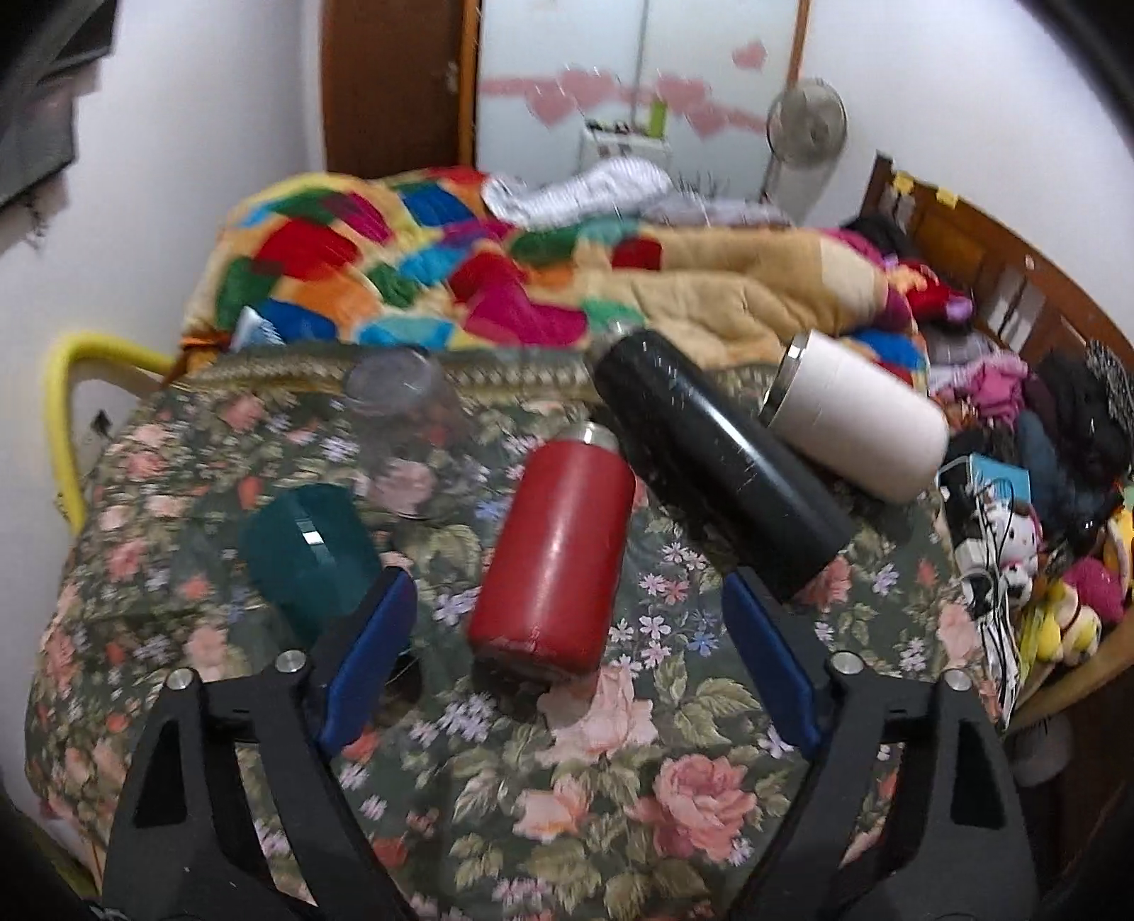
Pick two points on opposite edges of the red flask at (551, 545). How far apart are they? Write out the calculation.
Actual size ≈ 5.6 cm
Edge pixels: (500, 531), (621, 565)
Apparent size = √((621 − 500)² + (565 − 531)²) = 126 px
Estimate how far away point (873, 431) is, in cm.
23.3
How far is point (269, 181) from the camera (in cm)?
143.3
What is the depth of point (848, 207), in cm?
130.0
